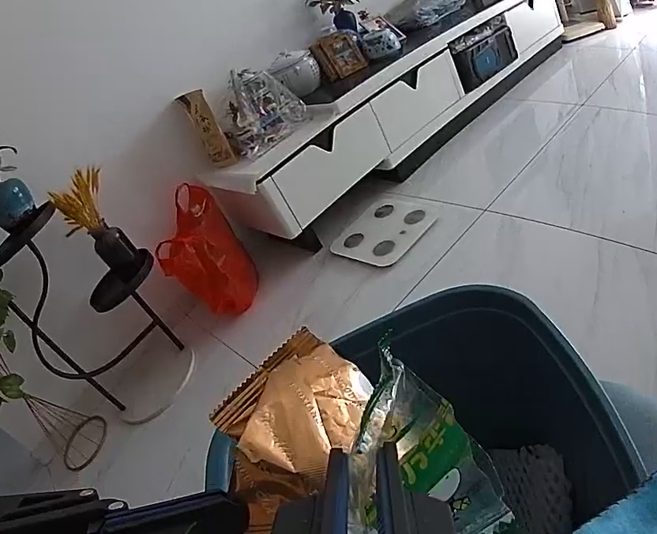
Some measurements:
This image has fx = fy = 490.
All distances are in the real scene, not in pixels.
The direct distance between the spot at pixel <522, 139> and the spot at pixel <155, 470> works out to 172.9cm.
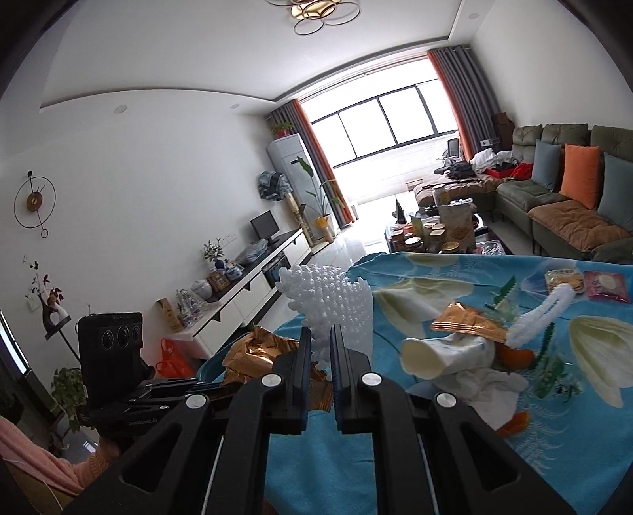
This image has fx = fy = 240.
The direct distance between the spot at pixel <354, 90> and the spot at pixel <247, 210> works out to 300.2cm.
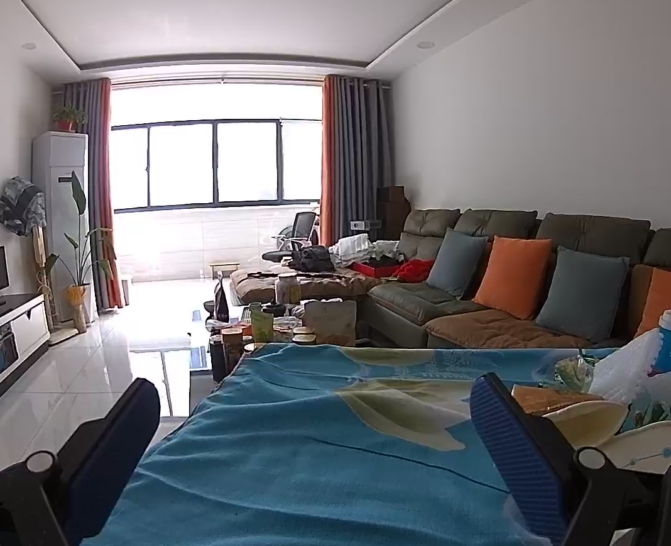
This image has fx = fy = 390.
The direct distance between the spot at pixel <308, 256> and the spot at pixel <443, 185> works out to 134.6cm.
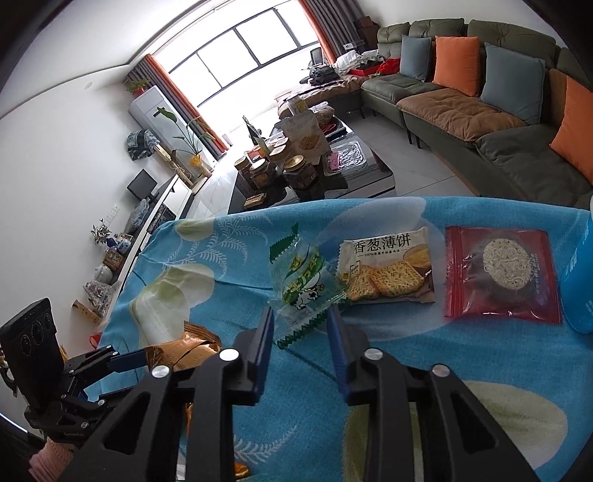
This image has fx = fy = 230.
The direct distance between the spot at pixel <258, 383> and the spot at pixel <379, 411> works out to 4.2cm.
